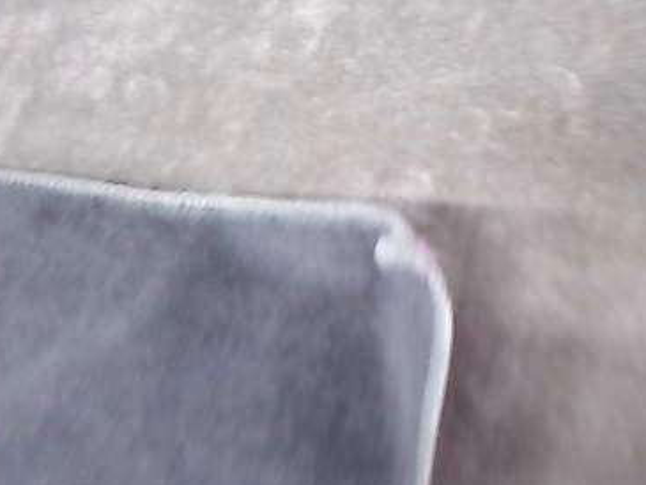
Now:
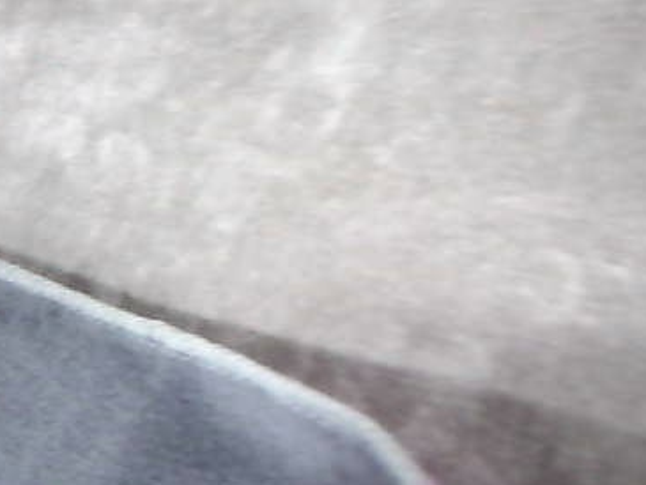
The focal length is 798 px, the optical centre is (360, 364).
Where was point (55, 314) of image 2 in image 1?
[99, 204]
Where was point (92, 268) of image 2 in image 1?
[126, 173]
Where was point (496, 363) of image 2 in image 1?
[437, 184]
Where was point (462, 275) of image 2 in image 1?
[411, 131]
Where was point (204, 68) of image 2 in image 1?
[209, 21]
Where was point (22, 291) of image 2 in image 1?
[67, 197]
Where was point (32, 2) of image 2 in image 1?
out of view
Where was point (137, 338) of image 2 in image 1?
[171, 208]
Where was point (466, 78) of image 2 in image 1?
[406, 7]
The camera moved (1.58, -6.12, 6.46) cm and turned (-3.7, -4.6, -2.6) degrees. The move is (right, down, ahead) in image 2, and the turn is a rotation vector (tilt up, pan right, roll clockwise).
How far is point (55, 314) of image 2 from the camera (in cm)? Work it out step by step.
In image 1: (99, 204)
Lens distortion: small
With the camera's turn undone = (99, 204) rotated by (3.7, 4.6, 2.6) degrees = (173, 144)
Parallax in y = 144 − 314 = -170 px
Pixels from centre = 144 − 364 = -220 px
Depth = (focal length × move down − pixels from centre × move ahead) / parallax = (798 × (-6.12) − (-220) × 6.46) / (-170) = (-4883.76 − (-1421.2)) / (-170) = -3462.56 / (-170) = 20.4 cm
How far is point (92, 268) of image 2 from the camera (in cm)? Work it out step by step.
In image 1: (126, 173)
Lens distortion: small
With the camera's turn undone = (126, 173) rotated by (3.7, 4.6, 2.6) degrees = (201, 113)
Parallax in y = 113 − 268 = -155 px
Pixels from centre = 113 − 364 = -251 px
Depth = (focal length × move down − pixels from centre × move ahead) / parallax = (798 × (-6.12) − (-251) × 6.46) / (-155) = (-4883.76 − (-1621.46)) / (-155) = -3262.3 / (-155) = 21.0 cm
